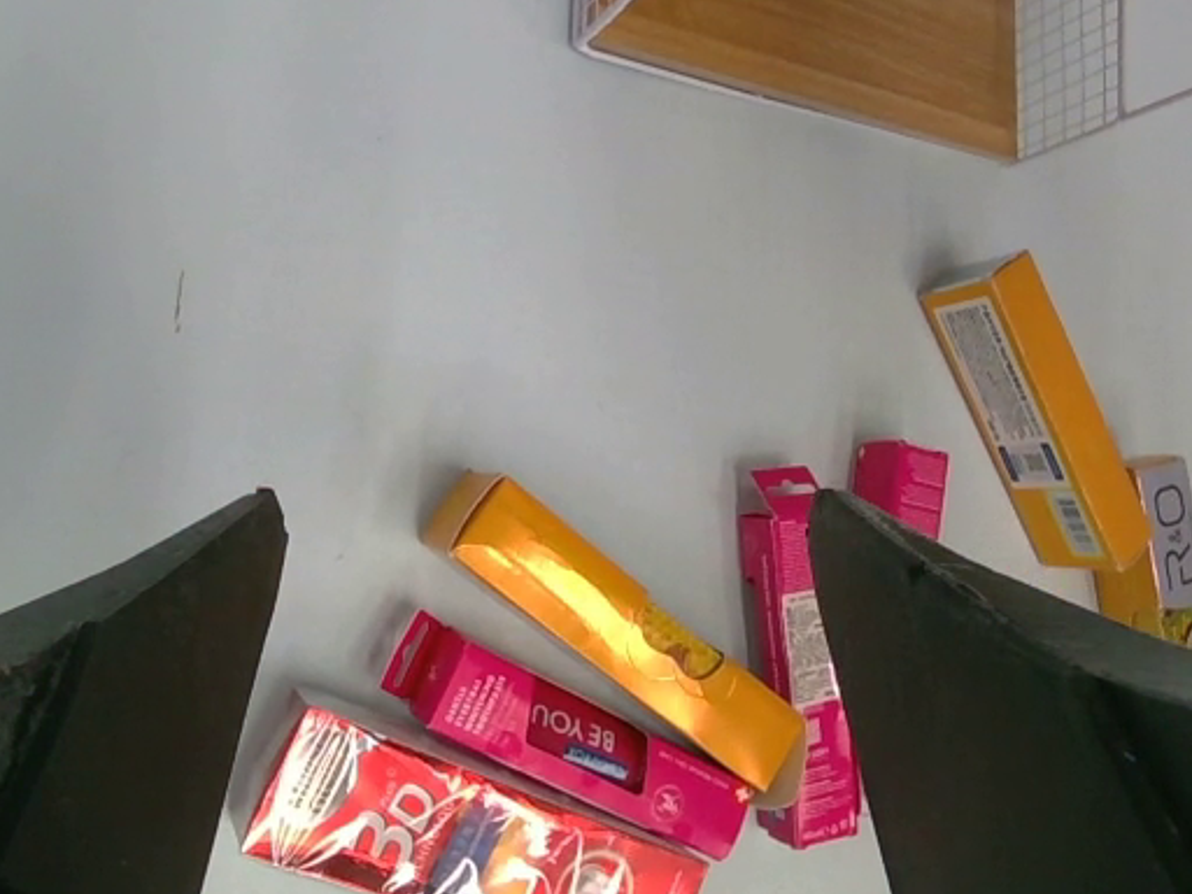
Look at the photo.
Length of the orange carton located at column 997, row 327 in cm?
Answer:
about 18.9 cm
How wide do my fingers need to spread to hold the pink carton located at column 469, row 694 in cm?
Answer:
about 4.1 cm
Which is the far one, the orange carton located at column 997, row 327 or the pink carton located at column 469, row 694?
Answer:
the orange carton
